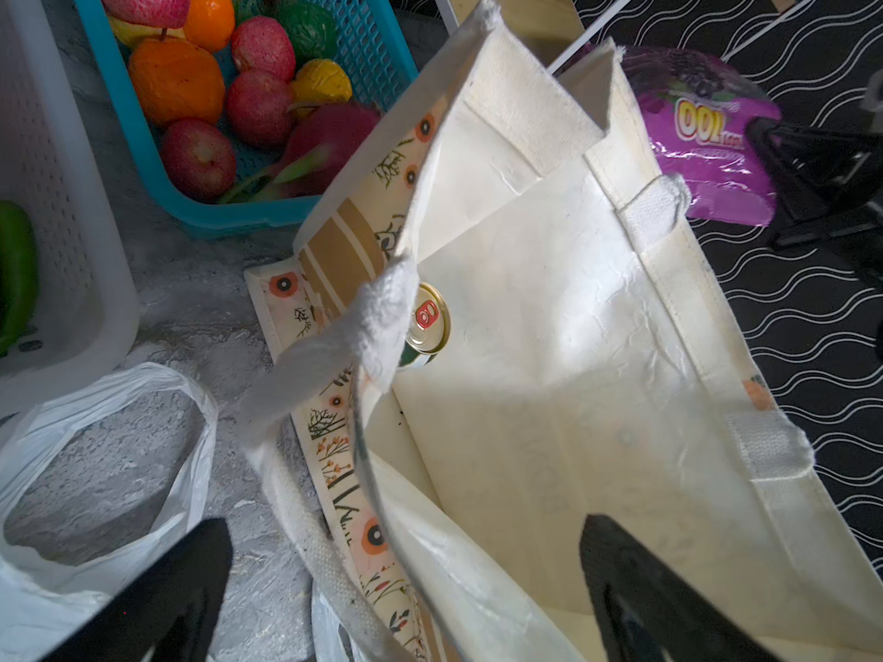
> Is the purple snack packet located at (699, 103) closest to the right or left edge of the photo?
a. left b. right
b. right
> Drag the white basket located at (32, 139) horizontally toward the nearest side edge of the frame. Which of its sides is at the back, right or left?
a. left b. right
b. right
